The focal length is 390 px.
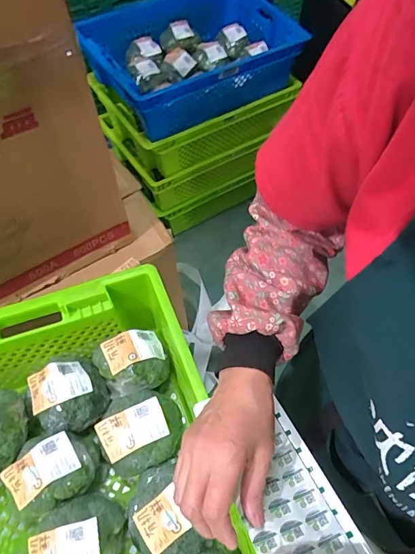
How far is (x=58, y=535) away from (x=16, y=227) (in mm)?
493

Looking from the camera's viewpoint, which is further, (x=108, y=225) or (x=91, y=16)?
(x=91, y=16)

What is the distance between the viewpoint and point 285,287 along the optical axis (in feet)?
1.23

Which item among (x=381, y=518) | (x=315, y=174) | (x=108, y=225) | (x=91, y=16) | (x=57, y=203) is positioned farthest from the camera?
(x=91, y=16)

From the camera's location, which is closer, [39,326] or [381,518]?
[381,518]

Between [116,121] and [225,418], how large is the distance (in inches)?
49.87

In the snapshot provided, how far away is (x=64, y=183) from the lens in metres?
0.71

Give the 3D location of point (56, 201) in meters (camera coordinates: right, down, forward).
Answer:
(-0.263, -0.128, 0.728)

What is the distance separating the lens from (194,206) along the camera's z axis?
1.48m

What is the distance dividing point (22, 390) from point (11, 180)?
0.35 meters

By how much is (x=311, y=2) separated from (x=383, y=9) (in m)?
1.27

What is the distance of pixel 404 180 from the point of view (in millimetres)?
237

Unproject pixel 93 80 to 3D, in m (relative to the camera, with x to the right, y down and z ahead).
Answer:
(-0.341, -0.586, 1.296)

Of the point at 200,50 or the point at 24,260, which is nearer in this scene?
the point at 24,260

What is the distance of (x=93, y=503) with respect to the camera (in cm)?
52.2

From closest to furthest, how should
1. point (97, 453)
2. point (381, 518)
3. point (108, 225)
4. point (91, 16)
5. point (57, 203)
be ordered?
point (381, 518), point (97, 453), point (57, 203), point (108, 225), point (91, 16)

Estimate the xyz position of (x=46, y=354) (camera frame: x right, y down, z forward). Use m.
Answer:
(-0.260, 0.129, 0.647)

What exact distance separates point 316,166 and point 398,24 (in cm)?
10.4

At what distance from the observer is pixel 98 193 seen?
0.77 metres

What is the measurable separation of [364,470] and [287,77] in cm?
120.8

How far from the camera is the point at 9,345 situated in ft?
1.98

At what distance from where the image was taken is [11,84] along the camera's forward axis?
544 mm

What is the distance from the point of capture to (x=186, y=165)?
131.7 cm
